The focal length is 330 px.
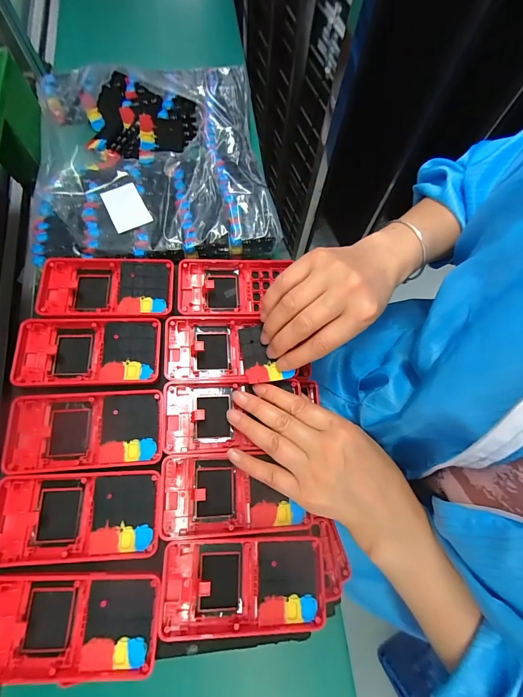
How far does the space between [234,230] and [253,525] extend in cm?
30.8

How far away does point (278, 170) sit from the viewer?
0.946 m

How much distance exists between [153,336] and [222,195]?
0.676 feet

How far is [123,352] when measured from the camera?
0.994ft

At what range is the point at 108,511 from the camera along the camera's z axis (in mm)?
259

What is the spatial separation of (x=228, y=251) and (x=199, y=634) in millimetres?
357

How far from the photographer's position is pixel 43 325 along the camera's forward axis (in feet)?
1.000

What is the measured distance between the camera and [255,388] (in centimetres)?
29.9

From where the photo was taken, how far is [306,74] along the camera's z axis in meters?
0.645

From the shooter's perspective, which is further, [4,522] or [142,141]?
[142,141]

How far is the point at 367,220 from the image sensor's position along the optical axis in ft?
3.413

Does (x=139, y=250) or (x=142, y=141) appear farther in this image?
(x=142, y=141)

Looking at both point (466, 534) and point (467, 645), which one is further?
point (467, 645)

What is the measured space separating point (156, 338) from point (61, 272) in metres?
0.121

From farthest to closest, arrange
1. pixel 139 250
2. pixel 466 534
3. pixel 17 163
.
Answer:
pixel 17 163 → pixel 139 250 → pixel 466 534

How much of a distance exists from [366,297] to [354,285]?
1.3 cm

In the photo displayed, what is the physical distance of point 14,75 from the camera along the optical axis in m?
0.393

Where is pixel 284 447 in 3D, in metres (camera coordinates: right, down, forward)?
(0.018, 0.080, 0.267)

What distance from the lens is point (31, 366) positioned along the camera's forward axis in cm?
29.7

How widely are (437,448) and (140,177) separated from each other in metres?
0.442

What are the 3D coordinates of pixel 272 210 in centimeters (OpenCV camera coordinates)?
(1.4, -16.6, 39.8)

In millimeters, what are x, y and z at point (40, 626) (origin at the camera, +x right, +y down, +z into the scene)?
(-163, 205, 244)

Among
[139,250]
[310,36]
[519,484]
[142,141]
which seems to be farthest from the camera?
[310,36]
